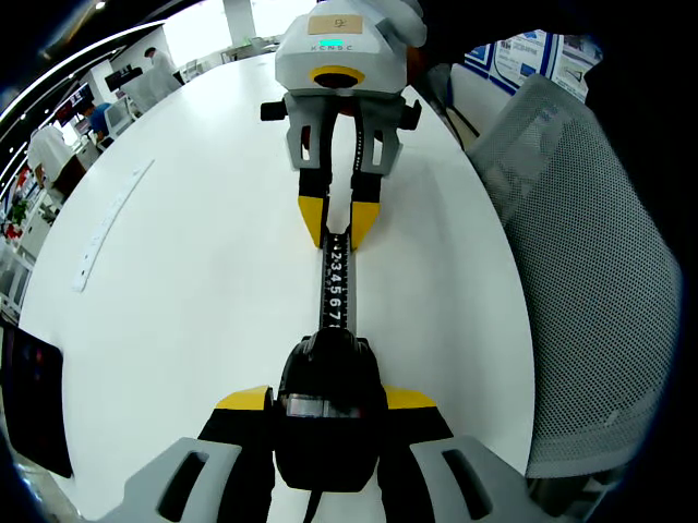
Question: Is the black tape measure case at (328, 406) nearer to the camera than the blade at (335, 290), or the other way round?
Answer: It's the black tape measure case.

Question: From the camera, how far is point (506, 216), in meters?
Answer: That's 0.248 meters.

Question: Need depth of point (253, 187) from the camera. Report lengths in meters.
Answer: That's 0.250 meters.

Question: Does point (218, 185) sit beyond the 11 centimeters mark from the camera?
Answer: yep

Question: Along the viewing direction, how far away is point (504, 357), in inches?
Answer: Around 6.1 inches.

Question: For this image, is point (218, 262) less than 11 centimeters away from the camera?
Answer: nope

